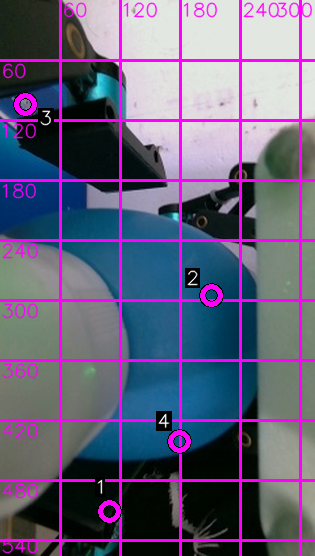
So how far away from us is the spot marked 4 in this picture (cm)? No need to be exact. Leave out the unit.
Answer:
7
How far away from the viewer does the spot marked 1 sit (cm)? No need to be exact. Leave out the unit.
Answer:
7
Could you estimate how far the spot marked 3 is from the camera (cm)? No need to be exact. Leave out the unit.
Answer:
23
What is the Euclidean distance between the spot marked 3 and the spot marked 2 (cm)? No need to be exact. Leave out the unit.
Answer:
25
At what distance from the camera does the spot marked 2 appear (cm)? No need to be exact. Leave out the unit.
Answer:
7
